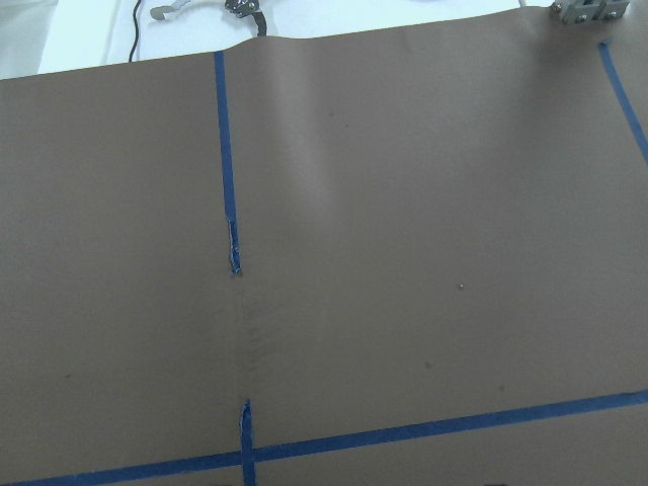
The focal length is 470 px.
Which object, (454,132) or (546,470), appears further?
(454,132)

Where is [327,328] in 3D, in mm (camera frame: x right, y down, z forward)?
(3, 70, 397)

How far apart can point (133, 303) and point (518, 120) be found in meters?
0.400

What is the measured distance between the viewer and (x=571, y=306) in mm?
396

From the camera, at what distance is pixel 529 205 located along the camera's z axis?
431mm

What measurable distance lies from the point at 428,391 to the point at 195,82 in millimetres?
380

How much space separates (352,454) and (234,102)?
34.9cm

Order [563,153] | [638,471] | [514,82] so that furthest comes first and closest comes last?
[514,82] > [563,153] > [638,471]

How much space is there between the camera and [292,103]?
48.0cm

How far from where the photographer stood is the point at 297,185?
1.465 feet

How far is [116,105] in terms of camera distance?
48.7 centimetres

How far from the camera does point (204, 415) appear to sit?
0.375m

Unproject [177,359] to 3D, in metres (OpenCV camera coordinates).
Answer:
(-0.122, 0.095, 0.392)

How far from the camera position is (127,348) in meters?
0.397

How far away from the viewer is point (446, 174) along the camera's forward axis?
0.445 metres

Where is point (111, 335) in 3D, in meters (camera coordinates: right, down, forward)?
(-0.181, 0.077, 0.401)

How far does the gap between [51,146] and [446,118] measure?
396mm

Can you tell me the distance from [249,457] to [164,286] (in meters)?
0.161

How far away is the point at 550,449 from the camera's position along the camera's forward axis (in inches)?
14.07

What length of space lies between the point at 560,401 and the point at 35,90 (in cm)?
58.4

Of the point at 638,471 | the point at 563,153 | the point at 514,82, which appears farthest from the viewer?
the point at 514,82

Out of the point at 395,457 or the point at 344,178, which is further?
the point at 344,178

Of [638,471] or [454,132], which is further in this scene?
[454,132]
